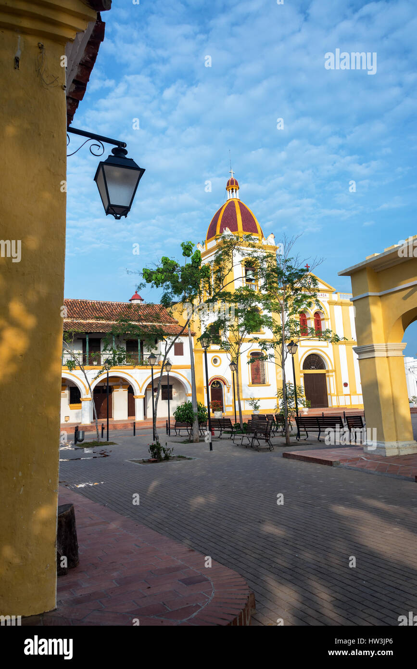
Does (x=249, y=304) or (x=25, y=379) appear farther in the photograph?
(x=249, y=304)

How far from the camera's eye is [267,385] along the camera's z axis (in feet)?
101

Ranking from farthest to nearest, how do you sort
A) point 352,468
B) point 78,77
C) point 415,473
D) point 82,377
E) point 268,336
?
point 268,336 > point 82,377 > point 352,468 > point 415,473 > point 78,77

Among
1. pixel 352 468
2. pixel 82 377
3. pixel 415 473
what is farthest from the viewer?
pixel 82 377

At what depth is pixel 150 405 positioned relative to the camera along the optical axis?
30391 millimetres

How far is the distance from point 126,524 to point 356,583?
3.03m

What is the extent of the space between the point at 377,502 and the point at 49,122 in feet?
21.1

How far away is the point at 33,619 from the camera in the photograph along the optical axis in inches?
104

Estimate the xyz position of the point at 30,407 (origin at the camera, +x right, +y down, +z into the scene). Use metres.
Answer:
(-1.18, 0.48, 2.76)

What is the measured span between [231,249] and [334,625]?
50.3 feet

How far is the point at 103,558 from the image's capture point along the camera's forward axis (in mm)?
4090

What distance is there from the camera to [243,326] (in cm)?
1897

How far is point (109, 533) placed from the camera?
499 cm

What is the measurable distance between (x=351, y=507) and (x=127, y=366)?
75.7 ft

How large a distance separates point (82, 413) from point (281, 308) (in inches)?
647

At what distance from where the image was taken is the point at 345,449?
39.3ft

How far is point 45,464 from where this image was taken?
2770mm

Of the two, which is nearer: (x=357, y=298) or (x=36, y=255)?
(x=36, y=255)

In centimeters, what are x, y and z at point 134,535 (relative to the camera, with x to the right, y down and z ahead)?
(-88, 237, 492)

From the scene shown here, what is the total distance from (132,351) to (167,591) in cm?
2660

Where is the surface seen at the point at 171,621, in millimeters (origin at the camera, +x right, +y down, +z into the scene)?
(-240, 1856, 2699)

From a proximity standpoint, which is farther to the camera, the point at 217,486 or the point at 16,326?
the point at 217,486

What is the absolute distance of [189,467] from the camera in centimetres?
1059
